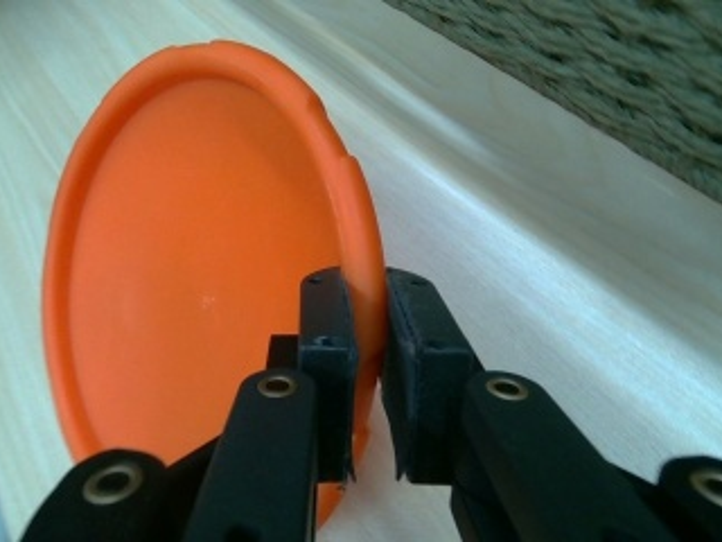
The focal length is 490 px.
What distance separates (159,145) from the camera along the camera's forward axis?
0.539 ft

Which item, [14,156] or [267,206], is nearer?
[267,206]

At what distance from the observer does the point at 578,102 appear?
0.171 metres

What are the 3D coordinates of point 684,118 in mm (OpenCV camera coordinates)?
(90, -43, 146)

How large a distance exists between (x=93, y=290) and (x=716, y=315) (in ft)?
0.668

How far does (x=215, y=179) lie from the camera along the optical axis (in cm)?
15.2

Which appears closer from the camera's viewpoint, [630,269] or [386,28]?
[630,269]

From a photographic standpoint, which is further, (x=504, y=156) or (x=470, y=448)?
(x=504, y=156)

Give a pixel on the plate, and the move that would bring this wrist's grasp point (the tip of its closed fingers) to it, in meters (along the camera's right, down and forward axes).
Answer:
(197, 294), offset (-0.052, 0.001, 0.045)

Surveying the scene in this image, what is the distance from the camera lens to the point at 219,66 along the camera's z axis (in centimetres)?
13.4

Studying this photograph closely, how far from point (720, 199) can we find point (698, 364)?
51 mm

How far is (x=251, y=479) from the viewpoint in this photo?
52mm

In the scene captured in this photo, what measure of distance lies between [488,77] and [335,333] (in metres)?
0.152

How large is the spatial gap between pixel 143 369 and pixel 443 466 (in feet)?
0.404

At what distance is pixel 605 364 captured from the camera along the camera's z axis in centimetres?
14.6

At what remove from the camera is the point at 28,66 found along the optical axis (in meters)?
0.271

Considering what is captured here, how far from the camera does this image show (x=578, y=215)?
0.542 ft

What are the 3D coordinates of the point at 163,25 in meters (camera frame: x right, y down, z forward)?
(-0.107, -0.132, 0.254)
